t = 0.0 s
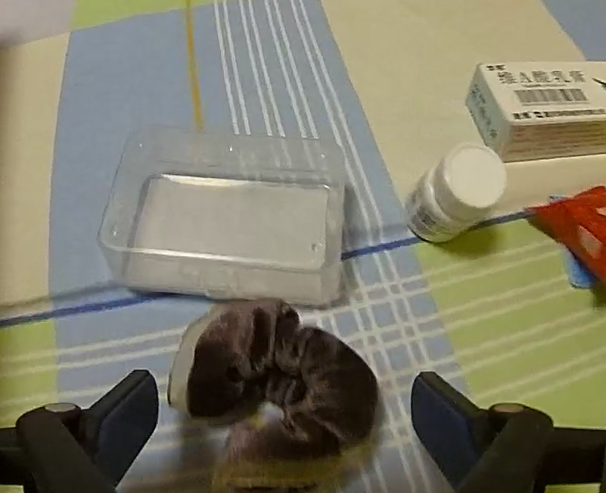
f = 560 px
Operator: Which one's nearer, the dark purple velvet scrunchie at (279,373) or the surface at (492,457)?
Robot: The surface at (492,457).
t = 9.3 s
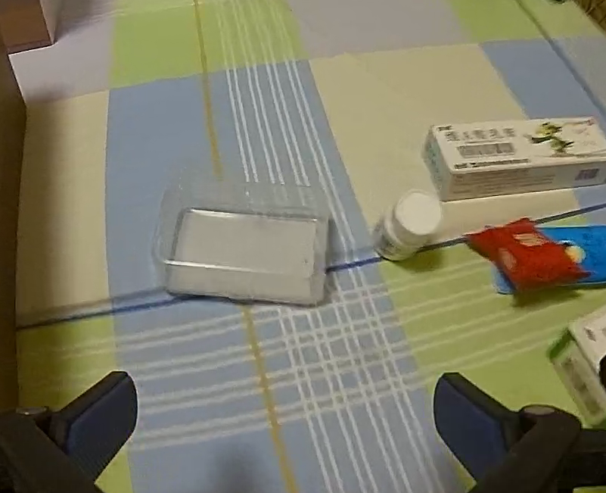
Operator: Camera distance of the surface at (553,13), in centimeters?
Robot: 47 centimeters.
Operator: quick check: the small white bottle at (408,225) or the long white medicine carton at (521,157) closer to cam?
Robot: The small white bottle.
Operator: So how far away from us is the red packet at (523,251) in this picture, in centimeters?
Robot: 28 centimeters.
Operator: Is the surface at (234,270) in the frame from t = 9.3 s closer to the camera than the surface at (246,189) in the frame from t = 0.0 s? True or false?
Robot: False.
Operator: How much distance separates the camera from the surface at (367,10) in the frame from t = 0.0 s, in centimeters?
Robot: 30 centimeters.
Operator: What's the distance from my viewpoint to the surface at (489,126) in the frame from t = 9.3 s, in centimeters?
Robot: 33 centimeters.
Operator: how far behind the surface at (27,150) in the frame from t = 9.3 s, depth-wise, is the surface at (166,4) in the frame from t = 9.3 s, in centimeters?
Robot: 10 centimeters.
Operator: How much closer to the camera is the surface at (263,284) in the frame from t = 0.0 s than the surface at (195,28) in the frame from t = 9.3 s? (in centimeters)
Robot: 21 centimeters.
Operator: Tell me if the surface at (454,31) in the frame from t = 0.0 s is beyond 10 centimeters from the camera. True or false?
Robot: True.
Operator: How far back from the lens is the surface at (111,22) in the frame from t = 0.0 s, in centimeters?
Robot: 29 centimeters.
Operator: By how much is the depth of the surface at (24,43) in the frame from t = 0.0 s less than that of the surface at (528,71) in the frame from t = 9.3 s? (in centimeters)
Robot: 13 centimeters.
